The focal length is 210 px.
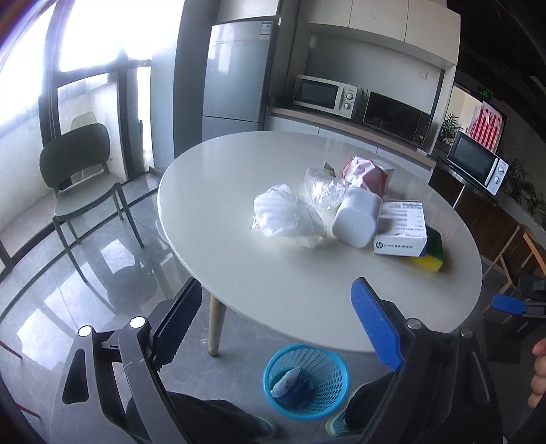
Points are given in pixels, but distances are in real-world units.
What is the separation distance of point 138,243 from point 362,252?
4.313 feet

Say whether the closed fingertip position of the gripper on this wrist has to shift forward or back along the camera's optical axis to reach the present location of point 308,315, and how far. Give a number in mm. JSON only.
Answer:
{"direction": "forward", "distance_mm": 52}

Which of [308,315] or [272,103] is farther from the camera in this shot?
[272,103]

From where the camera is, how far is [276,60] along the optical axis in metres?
1.093

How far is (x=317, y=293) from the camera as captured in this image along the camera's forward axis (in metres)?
0.203

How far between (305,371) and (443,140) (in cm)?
198.2

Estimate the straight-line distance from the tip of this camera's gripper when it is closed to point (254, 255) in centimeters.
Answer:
10.6

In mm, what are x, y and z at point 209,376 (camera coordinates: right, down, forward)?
(-265, 599, 640)

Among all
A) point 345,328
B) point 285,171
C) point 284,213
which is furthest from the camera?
point 285,171

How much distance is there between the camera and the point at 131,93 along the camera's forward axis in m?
1.222

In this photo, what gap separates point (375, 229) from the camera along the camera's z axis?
0.238m

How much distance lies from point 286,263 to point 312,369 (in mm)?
682

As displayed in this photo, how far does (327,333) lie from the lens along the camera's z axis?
169 millimetres

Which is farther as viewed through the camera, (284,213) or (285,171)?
(285,171)

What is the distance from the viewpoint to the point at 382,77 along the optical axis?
1.201m

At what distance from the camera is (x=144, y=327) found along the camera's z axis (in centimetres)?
6.5

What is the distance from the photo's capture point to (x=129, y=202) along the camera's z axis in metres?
1.403

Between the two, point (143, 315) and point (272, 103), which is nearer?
point (143, 315)

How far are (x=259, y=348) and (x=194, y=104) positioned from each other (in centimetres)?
169.4

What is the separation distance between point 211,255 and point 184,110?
63.25 inches

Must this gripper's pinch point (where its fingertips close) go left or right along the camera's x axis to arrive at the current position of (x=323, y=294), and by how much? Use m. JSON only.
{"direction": "right", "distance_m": 0.049}

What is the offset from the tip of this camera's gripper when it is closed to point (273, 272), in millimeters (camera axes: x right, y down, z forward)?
(-2, 15, 89)

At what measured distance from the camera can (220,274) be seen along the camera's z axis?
0.205 meters

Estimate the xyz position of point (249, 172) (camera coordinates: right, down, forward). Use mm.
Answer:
(-53, -105, 406)

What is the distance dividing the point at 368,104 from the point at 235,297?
1399 millimetres

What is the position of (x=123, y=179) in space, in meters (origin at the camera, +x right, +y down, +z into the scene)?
(-1.509, -0.451, 1.641)

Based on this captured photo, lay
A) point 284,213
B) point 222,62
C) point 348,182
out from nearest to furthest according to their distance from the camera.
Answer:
point 284,213
point 348,182
point 222,62
